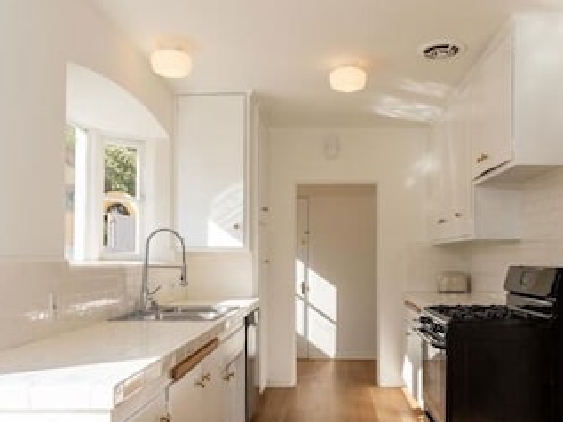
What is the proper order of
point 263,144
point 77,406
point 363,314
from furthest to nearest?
point 363,314 > point 263,144 > point 77,406

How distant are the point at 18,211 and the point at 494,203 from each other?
2826 mm

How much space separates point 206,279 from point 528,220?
2.44m

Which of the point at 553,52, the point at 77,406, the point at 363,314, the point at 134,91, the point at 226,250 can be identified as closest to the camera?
the point at 77,406

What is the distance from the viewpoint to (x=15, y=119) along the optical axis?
2.12m

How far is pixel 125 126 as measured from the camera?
380 centimetres

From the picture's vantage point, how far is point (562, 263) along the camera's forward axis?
2.87 metres

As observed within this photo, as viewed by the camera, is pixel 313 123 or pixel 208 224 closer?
pixel 208 224

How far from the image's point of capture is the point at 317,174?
203 inches

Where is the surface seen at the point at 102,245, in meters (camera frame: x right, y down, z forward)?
(-1.13, 0.24, 3.52)

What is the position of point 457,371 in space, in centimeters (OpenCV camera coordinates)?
(96, 88, 276)

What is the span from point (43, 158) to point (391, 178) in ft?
11.3

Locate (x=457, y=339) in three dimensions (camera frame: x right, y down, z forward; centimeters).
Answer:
(96, 71, 278)

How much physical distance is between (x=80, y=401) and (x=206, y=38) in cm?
241

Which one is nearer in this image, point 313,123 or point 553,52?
point 553,52

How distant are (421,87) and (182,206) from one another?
2004 mm

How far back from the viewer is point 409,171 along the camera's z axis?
5.10 m

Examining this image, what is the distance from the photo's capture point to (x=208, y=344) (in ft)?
7.66

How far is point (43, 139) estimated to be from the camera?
7.65 feet

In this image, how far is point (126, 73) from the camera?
325 cm

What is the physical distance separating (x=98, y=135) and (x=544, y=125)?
9.07 feet

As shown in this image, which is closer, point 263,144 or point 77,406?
point 77,406

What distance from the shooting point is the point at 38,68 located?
229 centimetres
